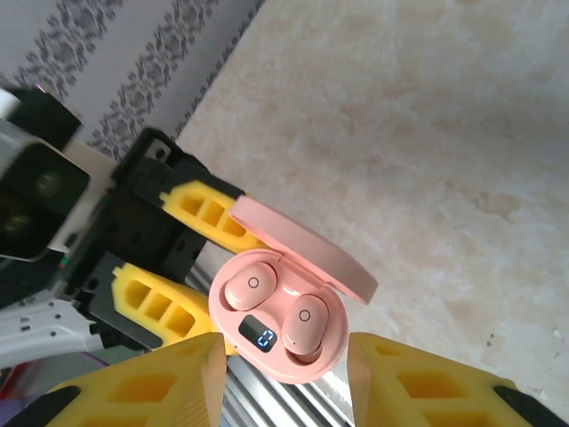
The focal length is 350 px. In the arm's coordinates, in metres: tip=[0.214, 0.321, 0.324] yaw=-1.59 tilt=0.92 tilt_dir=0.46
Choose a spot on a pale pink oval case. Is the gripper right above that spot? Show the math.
Pale pink oval case: pixel (276, 334)
Spot straight below the gripper: (338, 346)
Gap right in the image ≈ -0.022 m
Gap up in the image ≈ 0.005 m
Image right, in the arm's axes = (cos(yaw), sin(yaw)) = (cos(-1.59), sin(-1.59)) = (-0.019, -1.000)
Image up, in the arm's axes = (-sin(yaw), cos(yaw)) = (1.000, -0.019)
Move = gap right · image right + gap up · image up = -0.022 · (-0.019, -1.000) + 0.005 · (1.000, -0.019) = (0.005, 0.022) m
New position = tip + move = (0.214, 0.321) + (0.005, 0.022) = (0.219, 0.343) m
Distance to move = √(0.005² + 0.022²) = 0.023 m
Lined up (within 0.02 m)? 0.023 ≥ 0.02, so no
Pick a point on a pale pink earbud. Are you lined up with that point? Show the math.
Pale pink earbud: pixel (253, 284)
Spot straight below the gripper: (338, 346)
Gap right in the image ≈ -0.028 m
Gap up in the image ≈ 0.022 m
Image right, in the arm's axes = (cos(yaw), sin(yaw)) = (cos(-1.59), sin(-1.59)) = (-0.019, -1.000)
Image up, in the arm's axes = (-sin(yaw), cos(yaw)) = (1.000, -0.019)
Move = gap right · image right + gap up · image up = -0.028 · (-0.019, -1.000) + 0.022 · (1.000, -0.019) = (0.023, 0.028) m
New position = tip + move = (0.214, 0.321) + (0.023, 0.028) = (0.237, 0.349) m
Distance to move = √(0.023² + 0.028²) = 0.036 m
Lined up (within 0.02 m)? 0.036 ≥ 0.02, so no
